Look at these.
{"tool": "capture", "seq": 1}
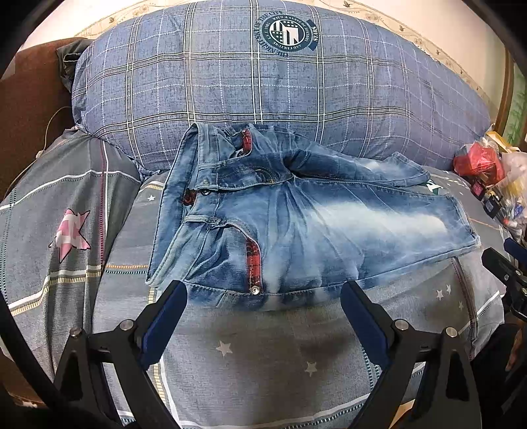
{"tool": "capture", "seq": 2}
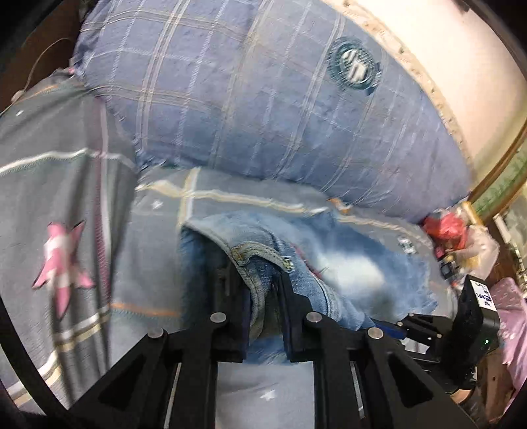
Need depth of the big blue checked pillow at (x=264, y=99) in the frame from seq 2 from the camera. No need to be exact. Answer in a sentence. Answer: The depth of the big blue checked pillow at (x=264, y=99) in the frame from seq 2 is 12in.
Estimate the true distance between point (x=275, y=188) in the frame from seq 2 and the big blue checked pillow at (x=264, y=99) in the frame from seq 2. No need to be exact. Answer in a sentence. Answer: The actual distance between point (x=275, y=188) in the frame from seq 2 and the big blue checked pillow at (x=264, y=99) in the frame from seq 2 is close to 7in.
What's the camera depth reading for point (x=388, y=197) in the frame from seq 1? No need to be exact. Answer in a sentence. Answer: The z-distance from the camera to point (x=388, y=197) in the frame from seq 1 is 12in.
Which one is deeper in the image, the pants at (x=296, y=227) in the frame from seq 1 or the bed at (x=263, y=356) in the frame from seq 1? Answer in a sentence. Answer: Comparing the pants at (x=296, y=227) in the frame from seq 1 and the bed at (x=263, y=356) in the frame from seq 1, the more distant object is the pants.
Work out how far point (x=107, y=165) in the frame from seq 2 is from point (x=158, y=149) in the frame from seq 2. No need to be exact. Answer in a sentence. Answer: The actual distance between point (x=107, y=165) in the frame from seq 2 and point (x=158, y=149) in the frame from seq 2 is close to 5in.
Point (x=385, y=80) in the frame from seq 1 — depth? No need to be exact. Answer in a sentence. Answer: The depth at point (x=385, y=80) in the frame from seq 1 is 15in.
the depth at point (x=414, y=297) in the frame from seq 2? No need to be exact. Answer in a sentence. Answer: Seen from the camera, point (x=414, y=297) in the frame from seq 2 lies at a depth of 15in.
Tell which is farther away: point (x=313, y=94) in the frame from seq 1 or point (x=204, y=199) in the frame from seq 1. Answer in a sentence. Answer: Of the two, point (x=313, y=94) in the frame from seq 1 and point (x=204, y=199) in the frame from seq 1, the farther is point (x=313, y=94) in the frame from seq 1.
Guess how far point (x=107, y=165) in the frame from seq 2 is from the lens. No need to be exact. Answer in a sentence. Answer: Seen from the camera, point (x=107, y=165) in the frame from seq 2 lies at a depth of 9in.
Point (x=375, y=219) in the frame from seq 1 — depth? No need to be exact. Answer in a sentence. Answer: Seen from the camera, point (x=375, y=219) in the frame from seq 1 lies at a depth of 11in.
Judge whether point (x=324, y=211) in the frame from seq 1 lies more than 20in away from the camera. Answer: Nope
